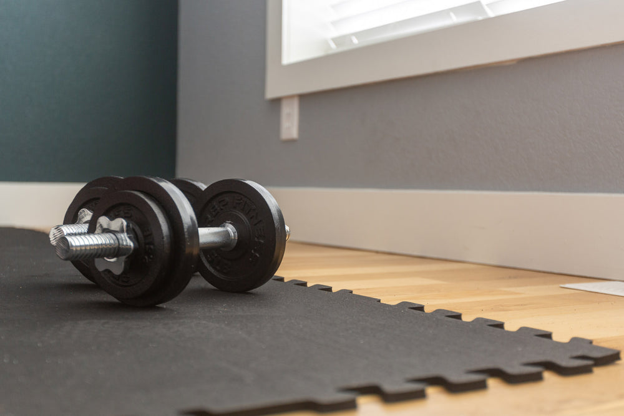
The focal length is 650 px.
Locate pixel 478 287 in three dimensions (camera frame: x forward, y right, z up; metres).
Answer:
(1.21, 0.31, -0.15)

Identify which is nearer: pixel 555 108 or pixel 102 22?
pixel 555 108

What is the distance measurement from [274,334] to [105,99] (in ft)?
7.78

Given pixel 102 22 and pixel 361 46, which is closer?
pixel 361 46

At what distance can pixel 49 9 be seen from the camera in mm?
2715

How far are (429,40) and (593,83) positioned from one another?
486mm

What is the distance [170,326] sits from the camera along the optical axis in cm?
78

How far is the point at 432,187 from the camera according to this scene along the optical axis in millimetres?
1793

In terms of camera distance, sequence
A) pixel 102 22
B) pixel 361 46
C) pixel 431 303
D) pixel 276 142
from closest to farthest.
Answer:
pixel 431 303, pixel 361 46, pixel 276 142, pixel 102 22

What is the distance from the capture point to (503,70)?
1.60m

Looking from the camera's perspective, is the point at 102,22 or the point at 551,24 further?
the point at 102,22

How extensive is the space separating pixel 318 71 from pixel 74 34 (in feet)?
4.11

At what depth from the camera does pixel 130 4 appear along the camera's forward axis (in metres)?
2.90

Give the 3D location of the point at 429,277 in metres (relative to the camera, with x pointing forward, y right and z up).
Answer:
(1.35, 0.24, -0.14)

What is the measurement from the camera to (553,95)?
1.49 m

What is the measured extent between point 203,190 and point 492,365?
24.8 inches

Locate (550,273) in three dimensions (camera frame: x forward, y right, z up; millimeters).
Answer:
(1455, 533, -146)

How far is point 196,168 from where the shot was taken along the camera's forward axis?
2.90 m

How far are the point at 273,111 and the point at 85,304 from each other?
1.58 m

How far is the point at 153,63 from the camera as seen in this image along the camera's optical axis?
2.99 meters

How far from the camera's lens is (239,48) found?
8.55 feet

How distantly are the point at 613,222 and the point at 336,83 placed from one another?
1008 millimetres

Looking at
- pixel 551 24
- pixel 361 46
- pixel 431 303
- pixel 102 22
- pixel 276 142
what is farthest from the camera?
pixel 102 22
